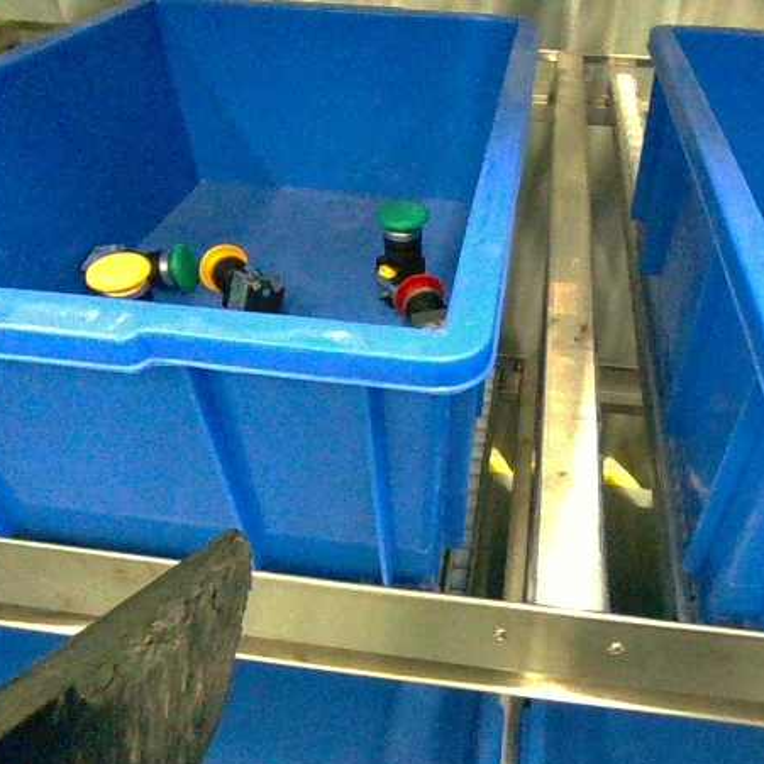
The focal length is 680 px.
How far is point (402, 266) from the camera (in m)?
0.540
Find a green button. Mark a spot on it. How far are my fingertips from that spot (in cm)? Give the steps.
Where the fingertips would meet: at (524, 557), depth ≈ 10.2 cm
Green button: at (405, 217), depth ≈ 53.2 cm
Forward = object depth − fingertip depth = 53.2 − 10.2 = 43.0 cm
Right of the fingertips ≈ -5.6 cm
Down from the fingertips ≈ -17.7 cm
Total distance = √(forward² + right² + down²) = √(43.0² + (-5.6)² + (-17.7)²) = 46.8 cm
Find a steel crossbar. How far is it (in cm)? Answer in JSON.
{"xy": [432, 624], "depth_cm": 31.8}
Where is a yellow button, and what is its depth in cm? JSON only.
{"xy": [121, 271], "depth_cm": 48.4}
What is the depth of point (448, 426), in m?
0.268
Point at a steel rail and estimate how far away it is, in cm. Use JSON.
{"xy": [568, 339], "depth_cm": 45.7}
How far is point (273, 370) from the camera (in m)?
0.231
